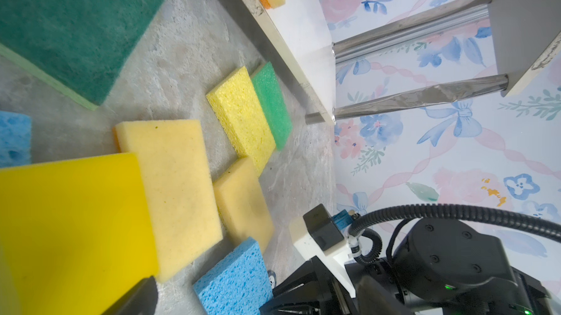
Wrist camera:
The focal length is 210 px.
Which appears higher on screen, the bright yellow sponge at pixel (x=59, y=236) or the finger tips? The bright yellow sponge at pixel (x=59, y=236).
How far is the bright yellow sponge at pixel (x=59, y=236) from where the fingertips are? Roughly 0.094 meters.
